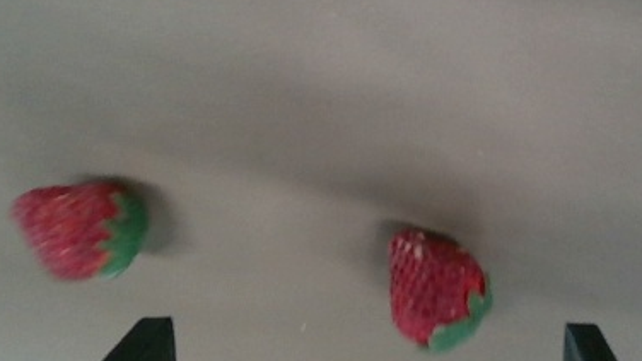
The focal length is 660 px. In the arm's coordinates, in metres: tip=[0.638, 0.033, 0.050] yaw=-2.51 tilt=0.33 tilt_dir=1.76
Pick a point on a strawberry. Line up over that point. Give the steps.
Strawberry: at (439, 286)
Where the gripper would land: (407, 211)
Offset right in the image ~ 0.012 m
Offset up in the image ~ -0.015 m
Image right, in the arm's axes = (cos(yaw), sin(yaw)) = (cos(-2.51), sin(-2.51)) = (-0.807, -0.590)
Image up, in the arm's axes = (-sin(yaw), cos(yaw)) = (0.590, -0.807)
Move = offset right * image right + offset up * image up = 0.012 * (-0.807, -0.590) + (-0.015) * (0.590, -0.807) = (-0.019, 0.005) m
Goal = tip + move = (0.638, 0.033) + (-0.019, 0.005) = (0.619, 0.038) m
Distance to move = sqrt((-0.019)**2 + 0.005**2) = 0.01965 m
Lined up before the move (within 0.02 m)? 0.01965 < 0.02, so yes
